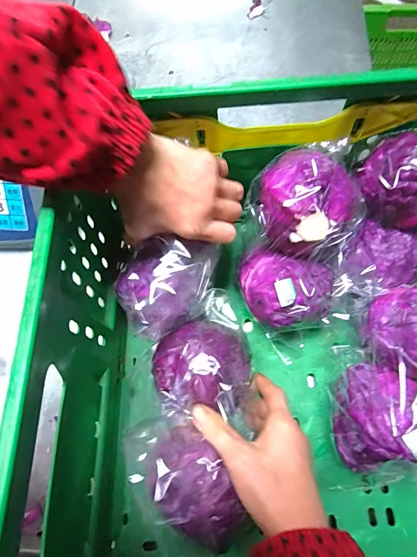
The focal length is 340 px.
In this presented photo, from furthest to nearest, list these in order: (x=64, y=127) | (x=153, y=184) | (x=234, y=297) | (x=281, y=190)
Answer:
(x=234, y=297) → (x=281, y=190) → (x=153, y=184) → (x=64, y=127)

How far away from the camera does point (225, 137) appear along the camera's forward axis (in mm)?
345

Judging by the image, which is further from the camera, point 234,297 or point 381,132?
point 234,297

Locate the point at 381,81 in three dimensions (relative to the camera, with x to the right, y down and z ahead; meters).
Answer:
(0.145, -0.165, 0.286)

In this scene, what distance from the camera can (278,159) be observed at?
0.35m

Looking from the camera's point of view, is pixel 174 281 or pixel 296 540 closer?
pixel 296 540

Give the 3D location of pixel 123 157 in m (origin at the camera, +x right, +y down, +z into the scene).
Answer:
(-0.059, -0.084, 0.237)

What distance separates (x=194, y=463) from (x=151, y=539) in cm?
13.4

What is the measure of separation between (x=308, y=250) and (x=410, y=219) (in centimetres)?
10.5

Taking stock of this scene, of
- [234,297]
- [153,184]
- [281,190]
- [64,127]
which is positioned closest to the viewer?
[64,127]

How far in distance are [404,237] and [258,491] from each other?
0.28 metres

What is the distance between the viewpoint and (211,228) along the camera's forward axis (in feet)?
1.02

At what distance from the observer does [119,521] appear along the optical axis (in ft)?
1.14

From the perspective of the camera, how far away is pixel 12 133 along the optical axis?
0.20 meters

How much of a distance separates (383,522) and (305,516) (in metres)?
0.17

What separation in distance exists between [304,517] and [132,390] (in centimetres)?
22.7

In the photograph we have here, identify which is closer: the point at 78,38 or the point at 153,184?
the point at 78,38

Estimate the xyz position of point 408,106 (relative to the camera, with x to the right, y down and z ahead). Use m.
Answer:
(0.186, -0.159, 0.316)

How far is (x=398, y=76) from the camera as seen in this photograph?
28.4cm

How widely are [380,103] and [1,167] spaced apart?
318 mm

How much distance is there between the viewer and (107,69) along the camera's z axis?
0.23 metres

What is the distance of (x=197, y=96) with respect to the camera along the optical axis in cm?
29.5

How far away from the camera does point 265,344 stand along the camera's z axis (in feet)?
1.37
